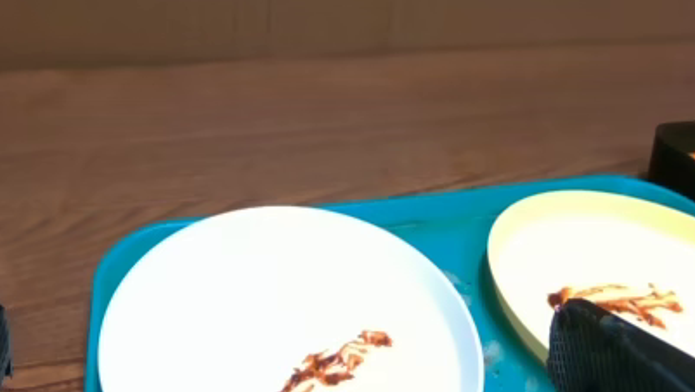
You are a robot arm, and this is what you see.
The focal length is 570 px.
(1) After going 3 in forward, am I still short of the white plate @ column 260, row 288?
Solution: Yep.
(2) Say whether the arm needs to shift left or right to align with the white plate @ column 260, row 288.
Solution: Left.
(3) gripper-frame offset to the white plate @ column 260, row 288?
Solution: Left: 0.4 in, down: 6.1 in and forward: 7.1 in.
